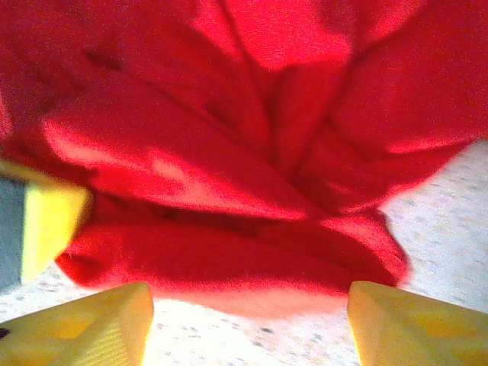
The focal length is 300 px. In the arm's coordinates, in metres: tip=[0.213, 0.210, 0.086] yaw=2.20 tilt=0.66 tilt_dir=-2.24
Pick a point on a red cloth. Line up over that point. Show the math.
Red cloth: at (241, 135)
Where the gripper would land: (261, 285)
Offset right in the image ≈ -0.010 m
Offset up in the image ≈ 0.064 m
Image right, in the arm's axes = (cos(yaw), sin(yaw)) = (cos(2.20), sin(2.20)) = (-0.589, 0.808)
Image up, in the arm's axes = (-sin(yaw), cos(yaw)) = (-0.808, -0.589)
Move = offset right × image right + offset up × image up = -0.010 × (-0.589, 0.808) + 0.064 × (-0.808, -0.589) = (-0.046, -0.046) m
Target = tip + move = (0.213, 0.210) + (-0.046, -0.046) = (0.167, 0.164) m
Distance to move = √((-0.046)² + (-0.046)²) = 0.065 m
Lined up before the move (within 0.02 m)? 0.065 ≥ 0.02, so no
